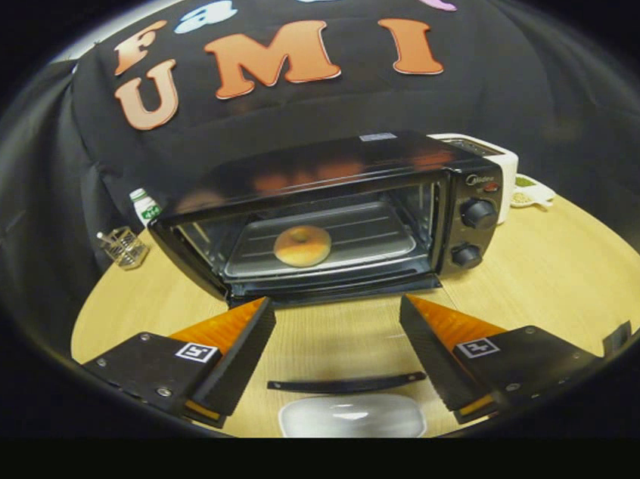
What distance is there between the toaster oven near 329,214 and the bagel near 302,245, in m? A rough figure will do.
Straight line: 0.12 m.
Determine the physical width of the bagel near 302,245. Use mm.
About 69 mm, judging by the image.
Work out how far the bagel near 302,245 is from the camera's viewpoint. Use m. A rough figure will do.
Depth: 0.29 m.
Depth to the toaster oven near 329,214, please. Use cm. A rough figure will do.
Depth: 40 cm.
